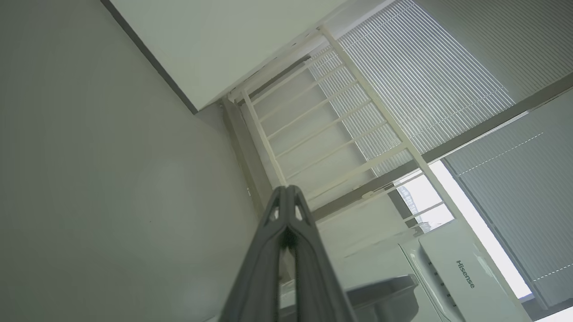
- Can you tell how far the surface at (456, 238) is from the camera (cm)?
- ~42.6 centimeters
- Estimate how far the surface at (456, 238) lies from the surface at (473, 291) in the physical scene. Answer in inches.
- ~4.0 inches
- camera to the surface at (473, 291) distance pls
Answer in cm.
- ~39.7 centimeters
